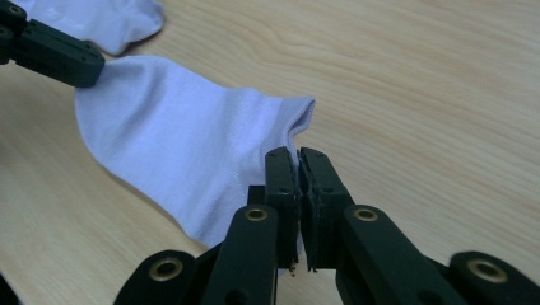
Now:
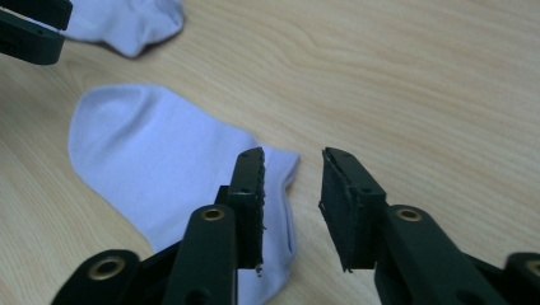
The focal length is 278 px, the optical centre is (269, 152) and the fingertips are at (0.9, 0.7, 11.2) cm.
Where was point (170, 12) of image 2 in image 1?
[151, 12]
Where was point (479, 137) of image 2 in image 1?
[417, 121]
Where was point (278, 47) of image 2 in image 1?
[248, 44]
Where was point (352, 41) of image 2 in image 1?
[314, 38]
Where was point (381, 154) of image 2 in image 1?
[332, 137]
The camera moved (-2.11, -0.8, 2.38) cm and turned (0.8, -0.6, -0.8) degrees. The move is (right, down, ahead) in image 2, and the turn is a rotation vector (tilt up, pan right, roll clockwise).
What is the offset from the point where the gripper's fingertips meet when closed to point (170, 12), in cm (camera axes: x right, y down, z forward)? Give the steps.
Same point in image 1: (151, 12)
Lens distortion: small
Corrected for the turn = (151, 12) rotated by (-0.8, 0.6, 0.8) degrees = (157, 16)
Parallax in x = 157 - 170 = -13 px
Pixels from centre = 157 - 269 = -112 px
Depth = (focal length · move right - pixels from centre · move ahead) / parallax = (278 · (-2.11) - (-112) · 2.38) / (-13) = (-586.58 - (-266.56)) / (-13) = -320.02 / (-13) = 24.6 cm
Right of the camera = (x - centre x) · depth / focal length = (170 - 269) · 24.6 / 278 = -8.8 cm
Down from the camera = (y - centre y) · depth / focal length = (12 - 152) · 24.6 / 278 = -12.4 cm
From the fingertips = (right, down, depth) - fingertips = (-8.8, -12.4, 24.6) - (0.9, 0.7, 11.2) = (-9.7, -13.1, 13.4) cm
Would the fingertips close on that exact spot? no
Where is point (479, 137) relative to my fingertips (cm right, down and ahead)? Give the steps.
Same point in image 1: (417, 121)
Lens distortion: small
Corrected for the turn = (417, 121) rotated by (-0.8, 0.6, 0.8) degrees = (421, 127)
Parallax in x = 421 - 479 = -58 px
Pixels from centre = 421 - 269 = 152 px
Depth = (focal length · move right - pixels from centre · move ahead) / parallax = (278 · (-2.11) - 152 · 2.38) / (-58) = (-586.58 - 361.76) / (-58) = -948.34 / (-58) = 16.4 cm
Right of the camera = (x - centre x) · depth / focal length = (479 - 269) · 16.4 / 278 = 12.4 cm
Down from the camera = (y - centre y) · depth / focal length = (137 - 152) · 16.4 / 278 = -0.9 cm
From the fingertips = (right, down, depth) - fingertips = (12.4, -0.9, 16.4) - (0.9, 0.7, 11.2) = (11.5, -1.6, 5.2) cm
Would the fingertips close on that exact spot? no
